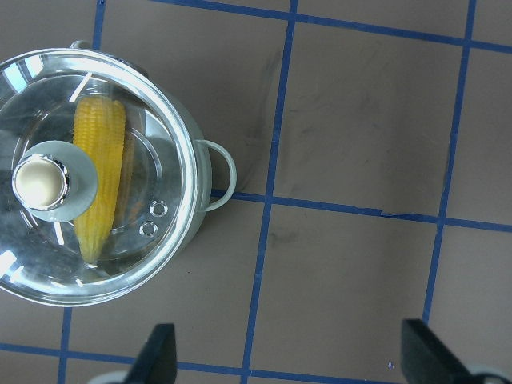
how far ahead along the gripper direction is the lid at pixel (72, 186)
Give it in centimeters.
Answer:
14.3 cm
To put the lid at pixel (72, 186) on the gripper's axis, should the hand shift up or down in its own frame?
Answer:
Up
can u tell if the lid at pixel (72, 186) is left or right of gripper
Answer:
Left
